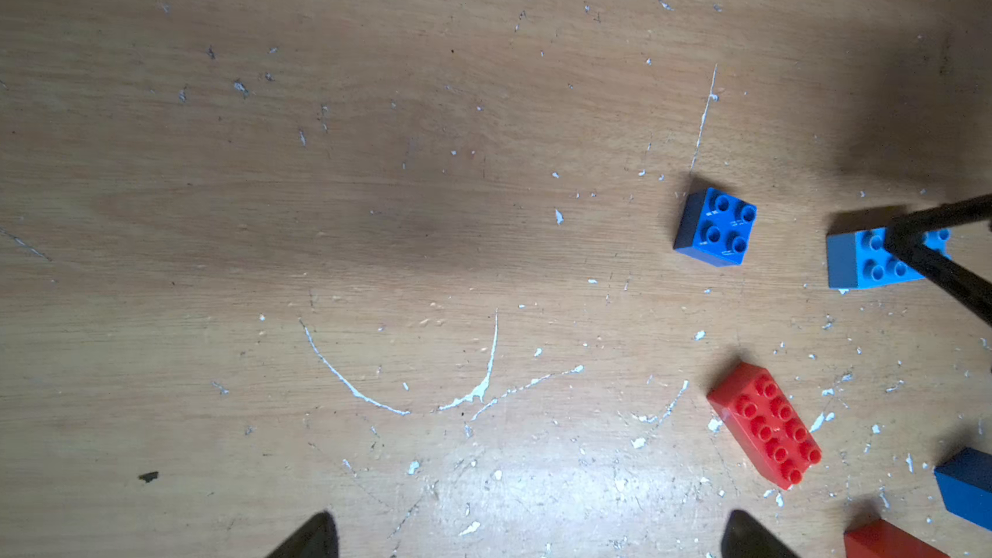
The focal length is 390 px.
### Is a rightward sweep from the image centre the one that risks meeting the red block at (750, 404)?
yes

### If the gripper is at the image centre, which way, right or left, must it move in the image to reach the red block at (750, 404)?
right

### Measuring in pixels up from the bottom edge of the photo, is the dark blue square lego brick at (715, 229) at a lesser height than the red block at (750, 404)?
no

